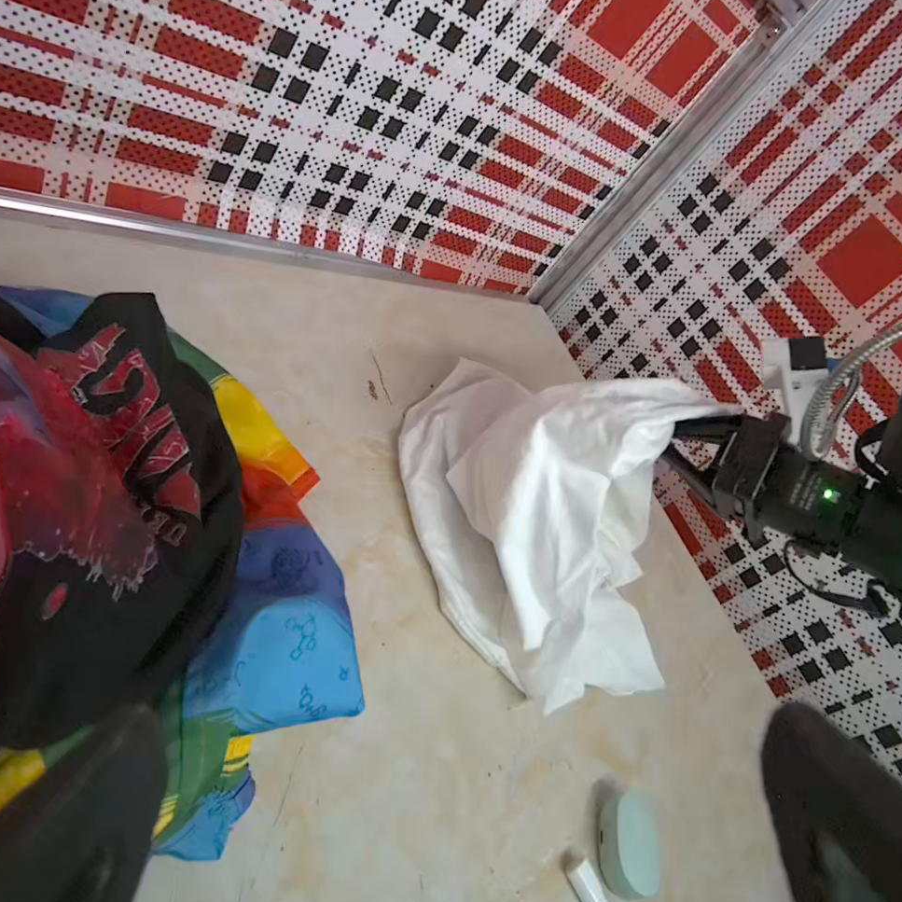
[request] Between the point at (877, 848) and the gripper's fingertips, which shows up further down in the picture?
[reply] The point at (877, 848).
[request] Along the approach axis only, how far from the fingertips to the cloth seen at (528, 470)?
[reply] 32.8cm.
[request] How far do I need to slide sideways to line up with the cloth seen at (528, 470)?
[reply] Right: 5.3cm.
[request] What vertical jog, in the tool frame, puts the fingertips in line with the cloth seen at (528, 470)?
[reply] Down: 17.4cm.
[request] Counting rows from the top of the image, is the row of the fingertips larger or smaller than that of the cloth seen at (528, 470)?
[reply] Larger.
